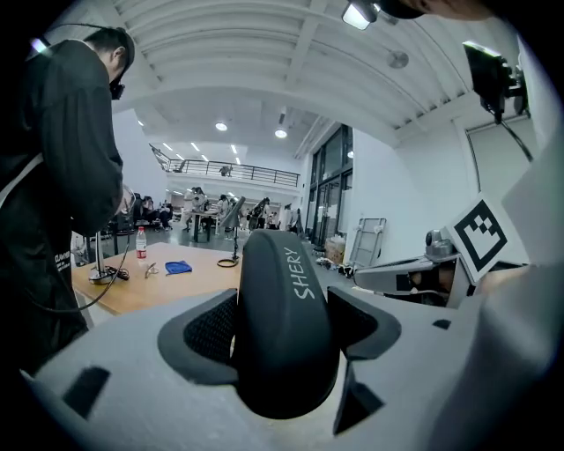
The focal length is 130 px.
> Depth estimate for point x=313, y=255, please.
Roughly 12ft.
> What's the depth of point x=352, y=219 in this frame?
It's roughly 9ft from the lens.
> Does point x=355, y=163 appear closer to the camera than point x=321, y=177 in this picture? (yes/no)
yes
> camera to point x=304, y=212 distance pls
Around 19ft.
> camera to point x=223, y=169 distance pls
Depth: 19ft.
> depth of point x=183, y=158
Around 17ft.
